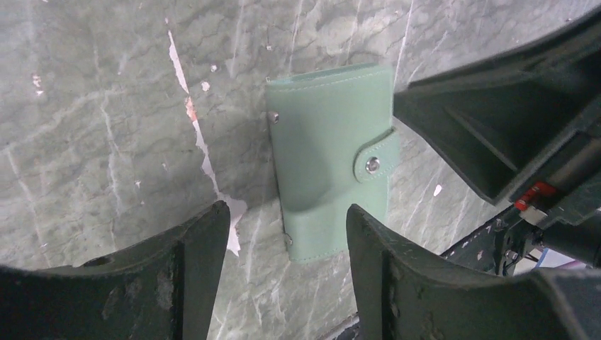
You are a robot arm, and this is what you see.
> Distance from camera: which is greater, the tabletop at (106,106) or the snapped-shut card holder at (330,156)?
snapped-shut card holder
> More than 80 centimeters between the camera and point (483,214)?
no
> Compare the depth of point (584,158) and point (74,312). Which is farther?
point (584,158)
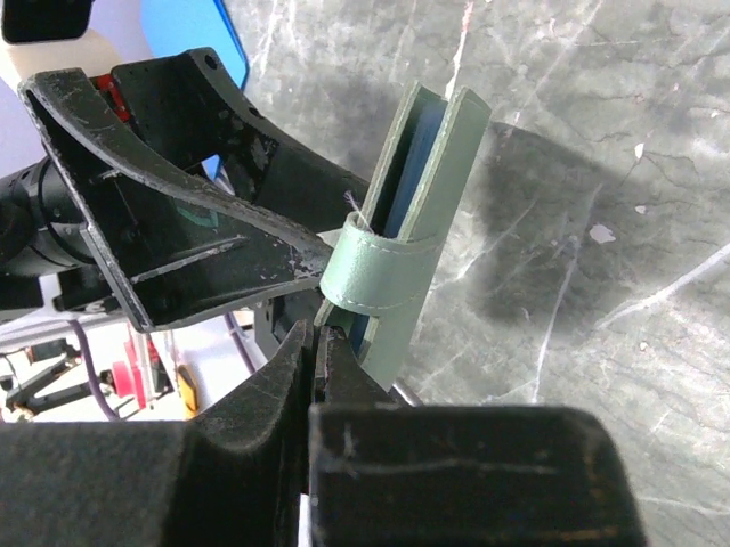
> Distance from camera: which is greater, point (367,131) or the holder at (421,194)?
point (367,131)
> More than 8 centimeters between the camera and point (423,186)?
yes
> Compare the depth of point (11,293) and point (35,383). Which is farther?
point (35,383)
